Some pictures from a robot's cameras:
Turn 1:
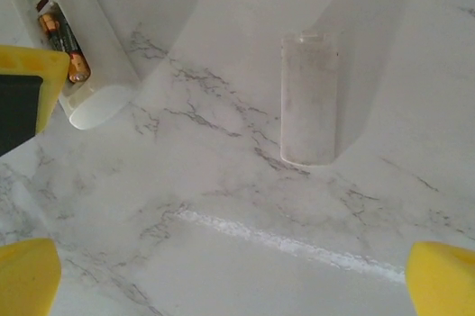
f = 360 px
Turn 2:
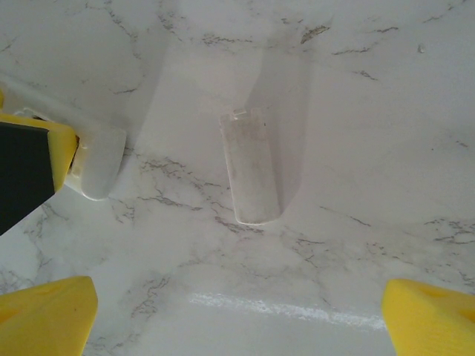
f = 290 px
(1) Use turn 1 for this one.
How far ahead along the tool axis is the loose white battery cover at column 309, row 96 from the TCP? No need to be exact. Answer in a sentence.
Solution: The along-axis distance from the fingertips to the loose white battery cover at column 309, row 96 works out to 8 cm.
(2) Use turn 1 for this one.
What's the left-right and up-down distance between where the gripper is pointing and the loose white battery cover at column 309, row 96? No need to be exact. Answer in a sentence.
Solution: The sideways and vertical offset from the gripper's axis to the loose white battery cover at column 309, row 96 is 3 cm to the right and 2 cm up.
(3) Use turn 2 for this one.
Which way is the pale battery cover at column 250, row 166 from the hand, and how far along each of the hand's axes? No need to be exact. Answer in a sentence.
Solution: Using the gripper's own axes, the move from the fingertips to the pale battery cover at column 250, row 166 is 1 cm to the right, 1 cm up and 7 cm forward.
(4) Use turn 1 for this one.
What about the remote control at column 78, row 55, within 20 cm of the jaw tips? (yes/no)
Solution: Yes.
